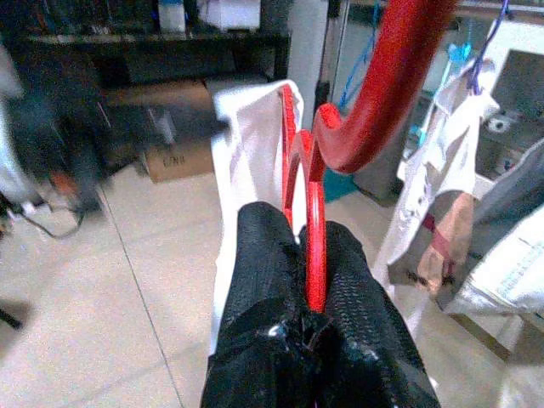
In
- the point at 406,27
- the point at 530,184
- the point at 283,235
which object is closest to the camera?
the point at 406,27

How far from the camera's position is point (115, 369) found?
0.88 metres

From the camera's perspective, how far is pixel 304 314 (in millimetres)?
62

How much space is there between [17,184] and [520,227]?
0.44m

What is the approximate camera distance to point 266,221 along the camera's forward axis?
85 mm

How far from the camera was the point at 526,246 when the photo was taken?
0.37m

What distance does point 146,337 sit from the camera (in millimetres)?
955

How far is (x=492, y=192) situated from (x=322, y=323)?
1.812 ft

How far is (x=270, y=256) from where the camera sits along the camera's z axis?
70 millimetres

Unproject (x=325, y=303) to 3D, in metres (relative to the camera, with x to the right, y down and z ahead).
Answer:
(0.010, 0.020, 0.066)

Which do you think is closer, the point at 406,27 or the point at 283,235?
the point at 406,27

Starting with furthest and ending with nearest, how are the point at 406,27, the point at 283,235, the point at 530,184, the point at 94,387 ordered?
the point at 94,387 → the point at 530,184 → the point at 283,235 → the point at 406,27

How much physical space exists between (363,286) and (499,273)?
405mm

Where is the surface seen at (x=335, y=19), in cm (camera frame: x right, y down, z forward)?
(12.2, -35.0, 66.8)

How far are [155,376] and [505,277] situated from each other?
82.6cm

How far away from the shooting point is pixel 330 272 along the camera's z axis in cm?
7.1

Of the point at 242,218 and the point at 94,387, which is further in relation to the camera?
the point at 94,387

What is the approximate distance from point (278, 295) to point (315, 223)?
1.7cm

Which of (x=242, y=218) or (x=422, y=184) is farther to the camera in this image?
(x=422, y=184)

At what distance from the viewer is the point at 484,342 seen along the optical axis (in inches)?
40.57

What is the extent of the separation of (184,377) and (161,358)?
84 millimetres

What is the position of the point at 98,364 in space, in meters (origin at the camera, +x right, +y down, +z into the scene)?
(-0.448, 0.423, 0.887)

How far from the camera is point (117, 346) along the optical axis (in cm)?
92.7
